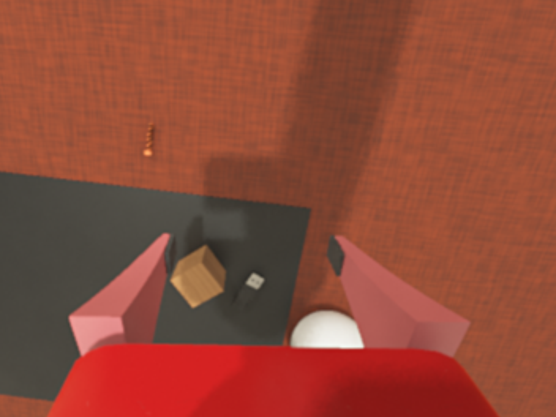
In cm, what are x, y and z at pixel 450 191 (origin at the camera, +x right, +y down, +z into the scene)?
(13.3, -1.3, 26.7)

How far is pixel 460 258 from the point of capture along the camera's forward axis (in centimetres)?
28.8

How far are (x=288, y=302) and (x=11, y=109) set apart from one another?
28.5 centimetres

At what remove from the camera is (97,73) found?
0.204m

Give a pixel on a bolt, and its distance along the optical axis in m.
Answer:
(149, 139), 0.219 m

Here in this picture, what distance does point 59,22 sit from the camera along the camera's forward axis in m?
0.190

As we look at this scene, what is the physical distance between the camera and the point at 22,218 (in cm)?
23.0

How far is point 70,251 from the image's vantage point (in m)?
0.245

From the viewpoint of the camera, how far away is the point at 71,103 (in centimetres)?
20.8

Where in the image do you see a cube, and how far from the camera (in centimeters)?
[199,277], 23.3 centimeters

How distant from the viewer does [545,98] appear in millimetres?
251

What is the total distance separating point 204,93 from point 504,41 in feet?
0.687

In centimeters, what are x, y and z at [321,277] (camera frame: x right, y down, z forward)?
(3.6, 6.2, 28.1)

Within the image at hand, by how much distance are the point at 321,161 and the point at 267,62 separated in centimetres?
8.5

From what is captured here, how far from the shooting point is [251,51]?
0.703 ft
